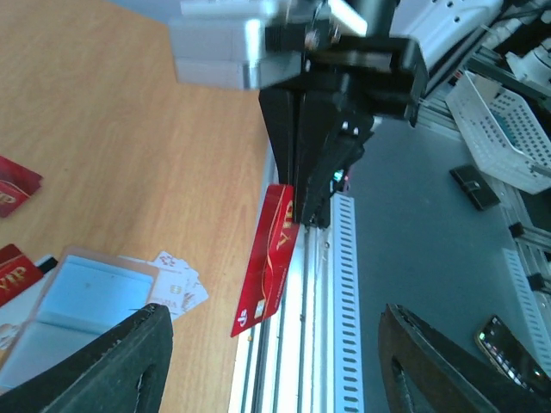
The red VIP credit card located at (20, 182) — how far ahead of the fingertips along the approach axis? Report lengths in millimeters.
287
lateral offset of the red VIP credit card located at (20, 182) from the gripper fingers? Report lengths in millimeters. Use signs: + is right.
-302
